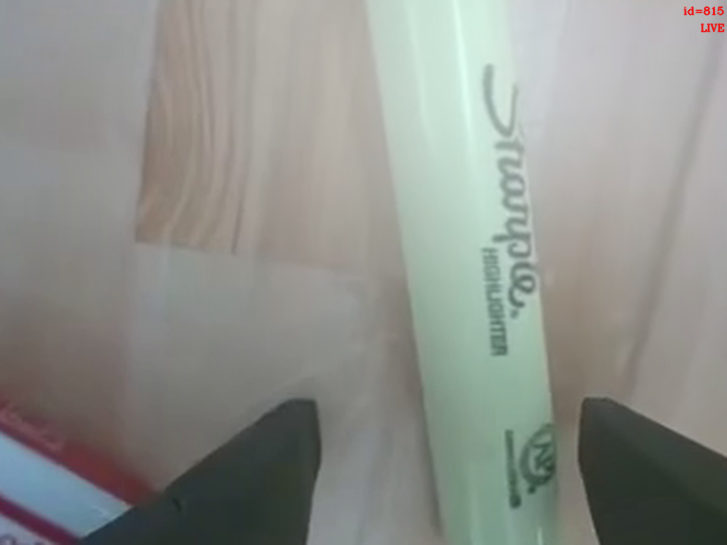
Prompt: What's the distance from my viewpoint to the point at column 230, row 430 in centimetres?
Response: 9.7 centimeters

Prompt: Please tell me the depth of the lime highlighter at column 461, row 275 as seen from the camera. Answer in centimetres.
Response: 8.2 centimeters

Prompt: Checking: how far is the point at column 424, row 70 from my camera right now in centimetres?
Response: 7.7 centimeters

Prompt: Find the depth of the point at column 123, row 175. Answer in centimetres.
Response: 8.8 centimeters

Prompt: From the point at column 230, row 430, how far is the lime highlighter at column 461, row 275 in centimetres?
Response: 4.0 centimeters

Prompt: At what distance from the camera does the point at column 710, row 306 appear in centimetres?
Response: 10.0 centimeters

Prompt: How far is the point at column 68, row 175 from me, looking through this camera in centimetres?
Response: 8.7 centimeters

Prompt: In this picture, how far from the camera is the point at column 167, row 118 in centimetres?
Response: 8.6 centimeters

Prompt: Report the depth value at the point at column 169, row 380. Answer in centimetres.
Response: 9.5 centimeters

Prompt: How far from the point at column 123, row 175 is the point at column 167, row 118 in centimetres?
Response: 0.9 centimeters

